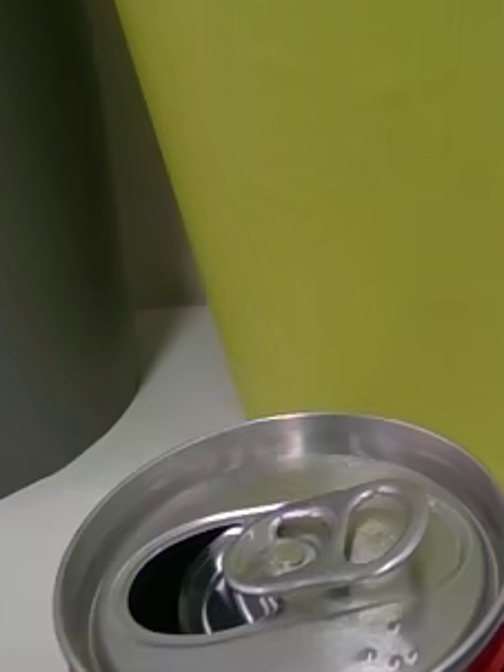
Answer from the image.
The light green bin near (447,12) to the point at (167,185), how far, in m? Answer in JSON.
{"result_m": 0.226}
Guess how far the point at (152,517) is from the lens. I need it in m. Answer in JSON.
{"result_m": 0.110}
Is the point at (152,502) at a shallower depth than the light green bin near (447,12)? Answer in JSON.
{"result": true}
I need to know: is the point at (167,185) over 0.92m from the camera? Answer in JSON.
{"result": false}
